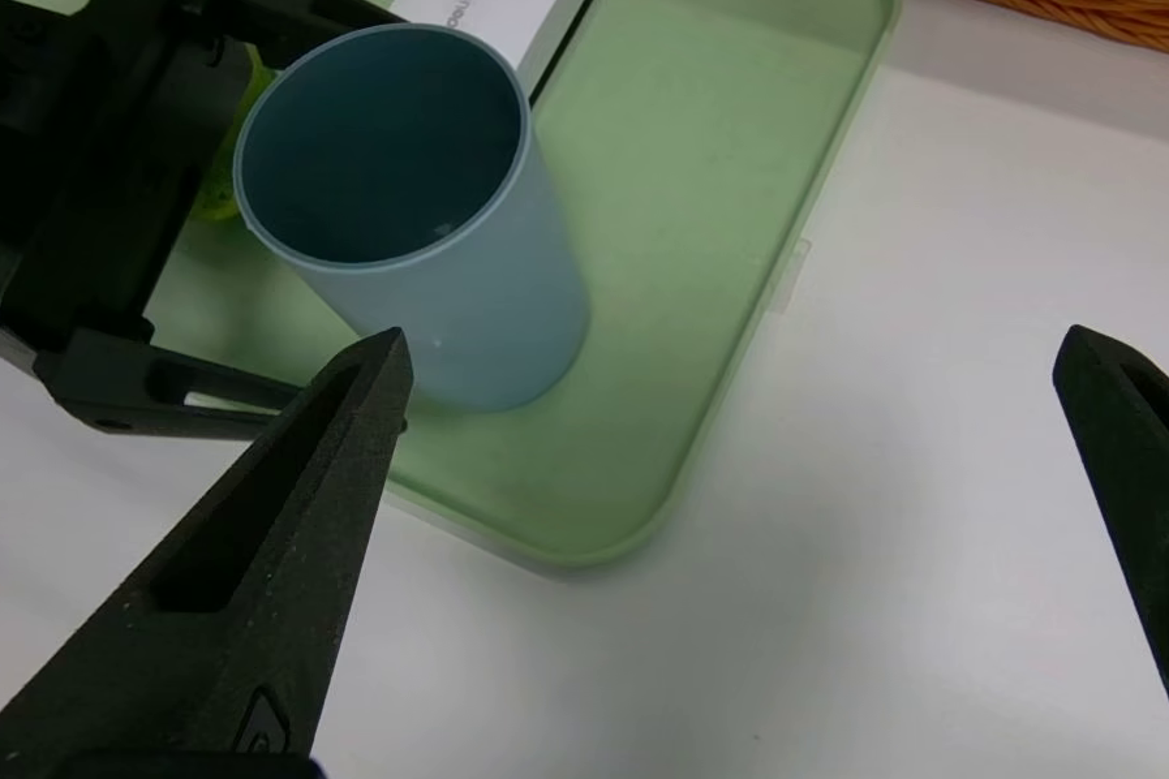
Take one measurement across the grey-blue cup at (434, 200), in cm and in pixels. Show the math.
Real span ≈ 11.5 cm
Edge pixels: (293, 64), (581, 342)
Apparent span = √((581 - 293)² + (342 - 64)²) = 400 px
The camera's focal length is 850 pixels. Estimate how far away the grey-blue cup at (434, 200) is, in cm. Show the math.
Distance from the camera = focal length · real span / apparent span = 850 · 11.5 / 400 = 24.4 cm
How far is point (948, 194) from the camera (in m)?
0.30
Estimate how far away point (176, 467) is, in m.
0.29
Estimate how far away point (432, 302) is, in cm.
20.4
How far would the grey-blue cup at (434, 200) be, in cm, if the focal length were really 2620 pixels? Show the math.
Distance from the camera = focal length · real span / apparent span = 2620 · 11.5 / 400 = 75.3 cm
